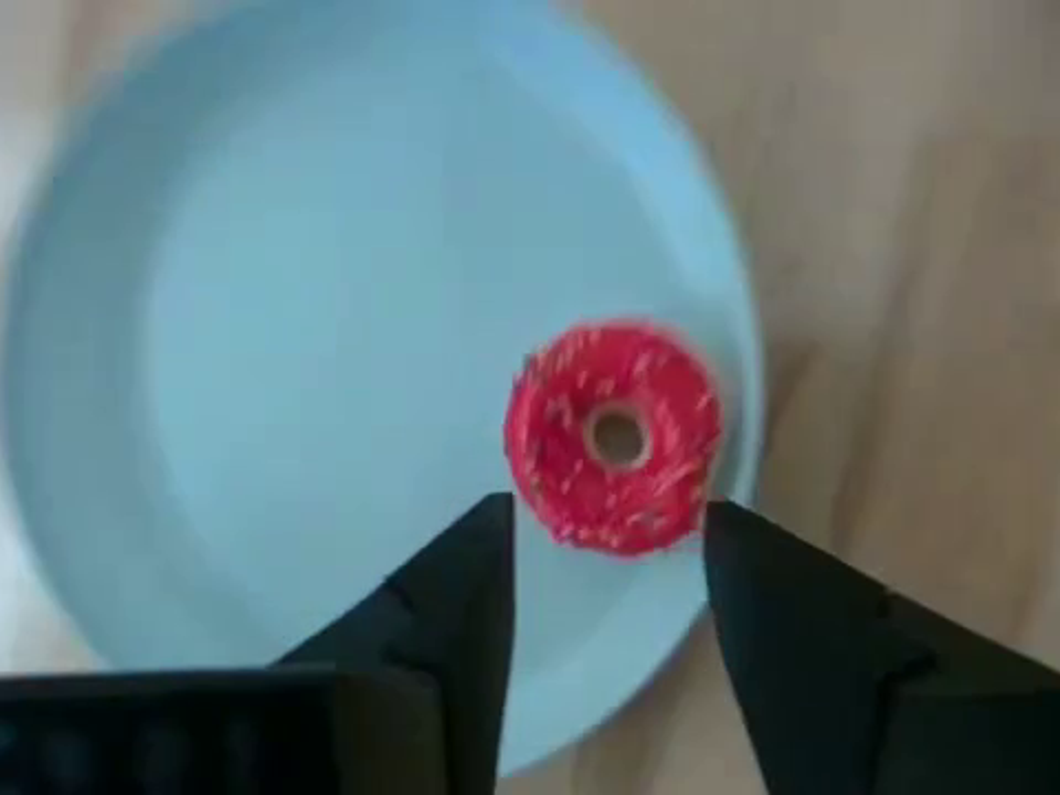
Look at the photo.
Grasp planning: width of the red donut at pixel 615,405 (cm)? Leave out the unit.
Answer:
4.4
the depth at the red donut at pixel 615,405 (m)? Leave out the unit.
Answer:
0.155
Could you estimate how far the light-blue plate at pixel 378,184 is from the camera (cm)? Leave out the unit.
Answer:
17.9
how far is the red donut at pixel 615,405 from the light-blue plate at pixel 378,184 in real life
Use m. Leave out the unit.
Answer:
0.083
